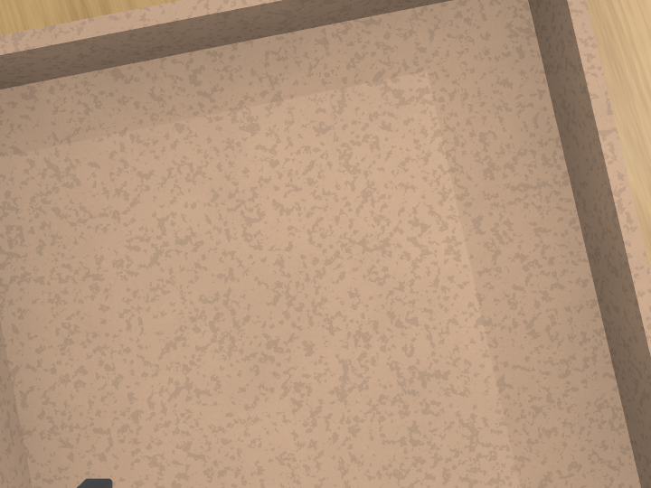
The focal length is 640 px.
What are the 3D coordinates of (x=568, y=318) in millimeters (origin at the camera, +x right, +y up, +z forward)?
(80, -25, 212)

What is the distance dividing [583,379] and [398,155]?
3.77 inches

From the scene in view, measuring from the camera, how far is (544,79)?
0.707 feet

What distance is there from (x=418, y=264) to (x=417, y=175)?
0.096 ft

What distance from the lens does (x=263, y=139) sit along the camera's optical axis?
8.31 inches

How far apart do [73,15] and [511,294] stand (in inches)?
6.81

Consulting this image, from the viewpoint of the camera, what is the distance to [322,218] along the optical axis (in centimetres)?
21.0

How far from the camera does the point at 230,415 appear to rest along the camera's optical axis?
0.677 ft

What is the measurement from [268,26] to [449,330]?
11.4 cm

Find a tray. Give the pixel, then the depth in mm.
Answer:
(319, 250), 210 mm

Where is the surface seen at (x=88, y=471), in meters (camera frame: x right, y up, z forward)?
(-0.076, -0.072, 0.204)

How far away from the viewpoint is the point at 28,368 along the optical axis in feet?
0.67

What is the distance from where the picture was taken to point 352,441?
0.21m

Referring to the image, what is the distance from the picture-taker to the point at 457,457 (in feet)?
0.68

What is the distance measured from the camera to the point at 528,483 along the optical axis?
0.21 m
